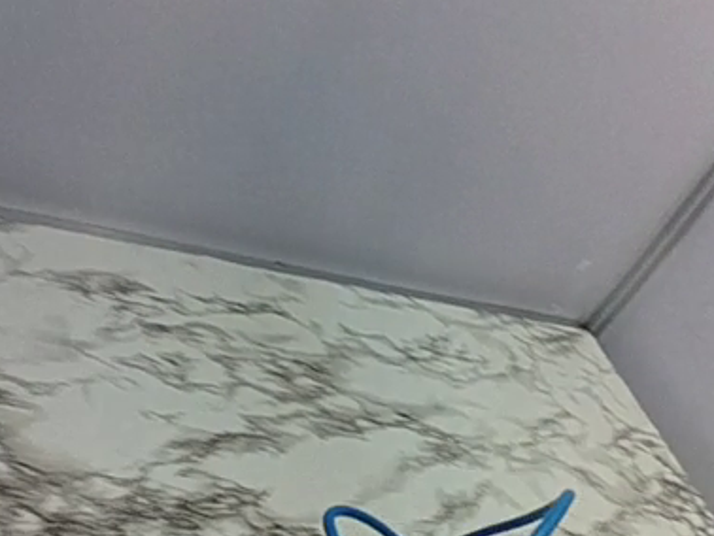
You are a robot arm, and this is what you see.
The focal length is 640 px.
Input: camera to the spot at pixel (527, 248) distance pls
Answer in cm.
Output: 83.6 cm.
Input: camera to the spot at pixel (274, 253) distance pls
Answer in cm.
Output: The depth is 72.4 cm.
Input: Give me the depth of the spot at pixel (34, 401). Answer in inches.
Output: About 16.9 in.
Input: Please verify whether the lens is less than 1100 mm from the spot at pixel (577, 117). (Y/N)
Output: Y.
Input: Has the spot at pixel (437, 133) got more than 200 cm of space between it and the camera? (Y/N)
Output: N.
